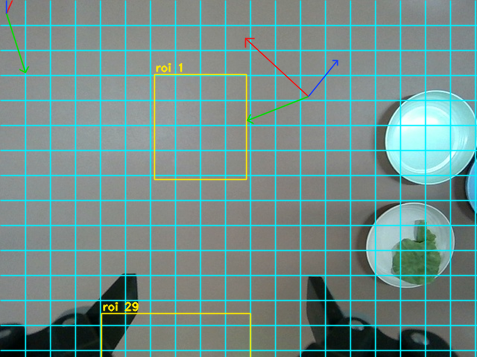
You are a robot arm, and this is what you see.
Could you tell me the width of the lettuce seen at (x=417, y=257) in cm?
approximately 10.6 centimetres
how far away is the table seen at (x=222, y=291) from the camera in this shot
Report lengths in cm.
approximately 67.1 centimetres
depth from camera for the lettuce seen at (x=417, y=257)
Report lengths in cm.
approximately 64.4 centimetres
